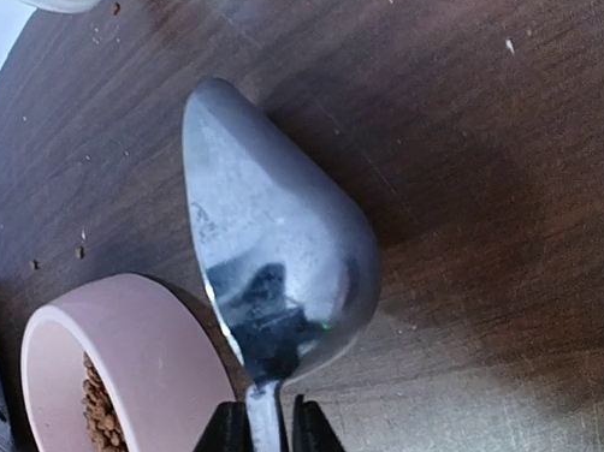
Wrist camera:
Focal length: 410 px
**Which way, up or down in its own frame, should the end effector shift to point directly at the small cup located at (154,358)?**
down

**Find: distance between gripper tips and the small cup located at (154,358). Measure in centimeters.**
9.0 centimeters

